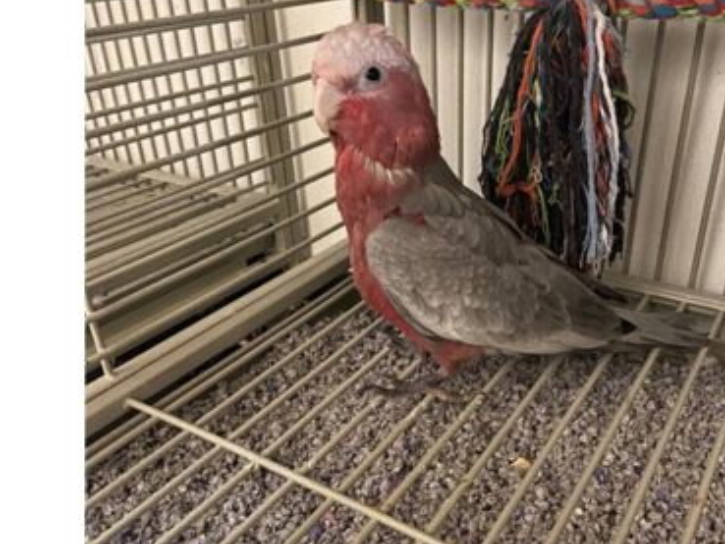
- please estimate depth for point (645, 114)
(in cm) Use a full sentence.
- Point (645, 114) lies at roughly 48.6cm from the camera.
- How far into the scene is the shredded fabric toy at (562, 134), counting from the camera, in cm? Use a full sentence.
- The depth at the shredded fabric toy at (562, 134) is 45.6cm.
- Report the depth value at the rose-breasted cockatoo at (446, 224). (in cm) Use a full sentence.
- From the lens, the rose-breasted cockatoo at (446, 224) is about 43.7cm away.
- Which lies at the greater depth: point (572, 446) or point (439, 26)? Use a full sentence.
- Of point (572, 446) and point (439, 26), the more distant from the viewpoint is point (439, 26).
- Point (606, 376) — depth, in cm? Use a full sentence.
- From the viewpoint of this photo, point (606, 376) is 46.5cm away.
